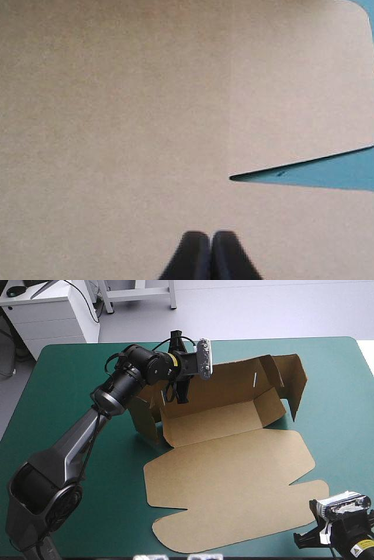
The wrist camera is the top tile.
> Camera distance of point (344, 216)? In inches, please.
10.0 in
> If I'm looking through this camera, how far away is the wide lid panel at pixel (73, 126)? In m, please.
0.279 m
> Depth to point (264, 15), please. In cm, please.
32.7 cm
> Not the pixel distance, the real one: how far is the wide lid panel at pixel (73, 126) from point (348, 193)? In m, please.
0.163 m
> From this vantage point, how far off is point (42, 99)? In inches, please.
11.4 in
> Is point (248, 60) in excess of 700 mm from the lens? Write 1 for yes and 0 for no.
0
